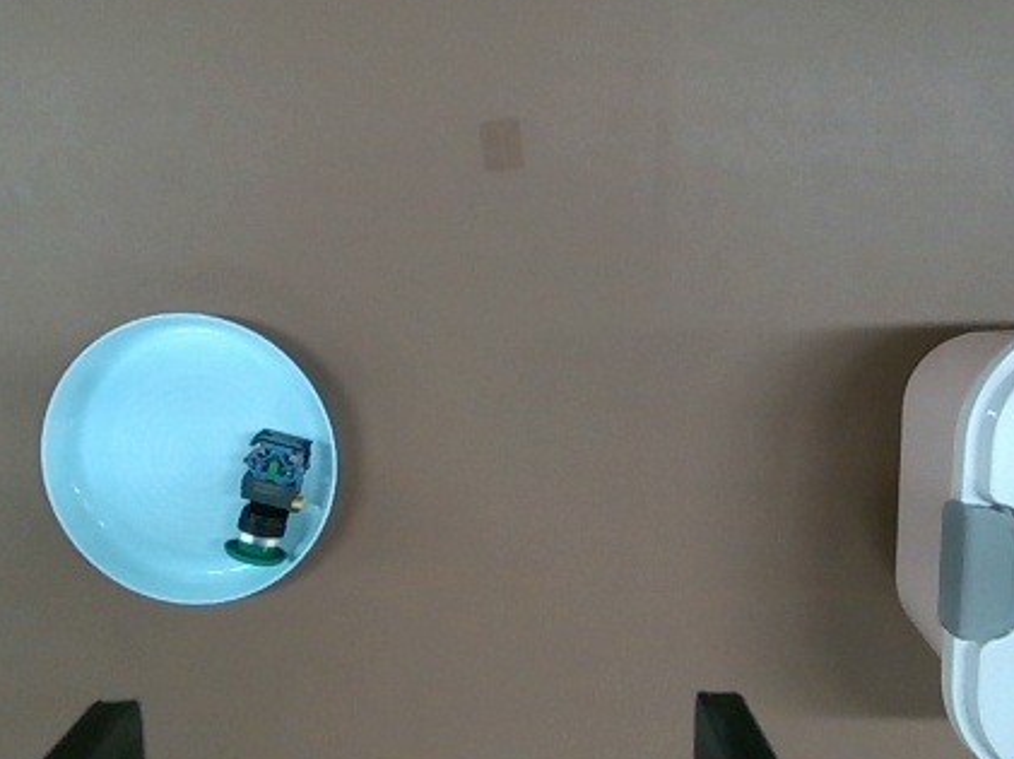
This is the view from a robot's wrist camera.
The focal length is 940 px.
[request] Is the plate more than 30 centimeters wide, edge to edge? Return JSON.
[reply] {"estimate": false}
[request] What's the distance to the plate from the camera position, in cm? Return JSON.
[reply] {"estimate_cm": 58.3}
